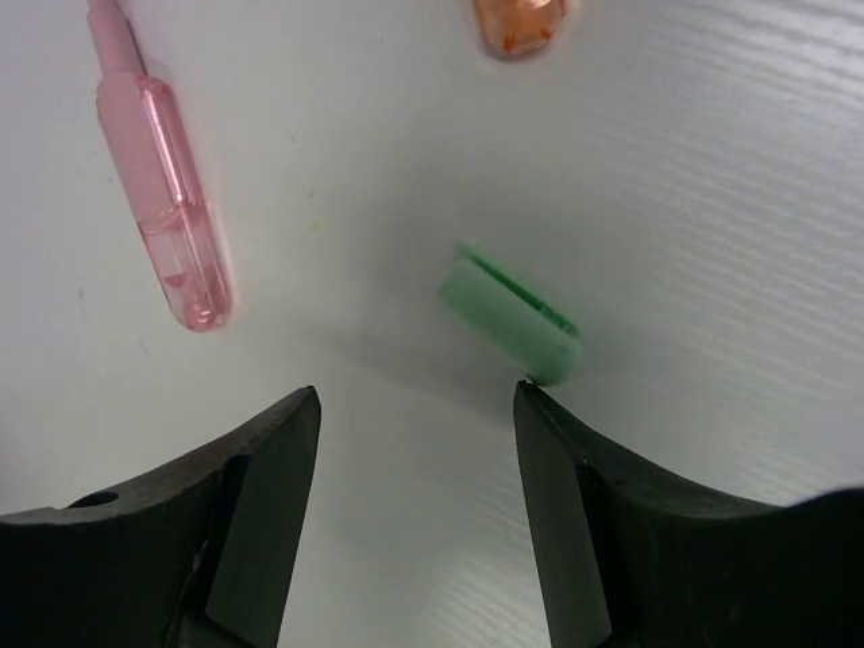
Teleop here, how wide is the green marker near <502, 309> so I can set the jaws? Answer in inches. Answer: 0.7 inches.
Work out how far the pink marker near <137, 104> is from the green marker near <502, 309>. Answer in inches. Answer: 5.3 inches.
Measure longest side of the green marker near <502, 309>. Answer in inches. Answer: 1.7 inches.
Find the depth of the green marker near <502, 309>. Answer in inches. Answer: 5.8 inches.
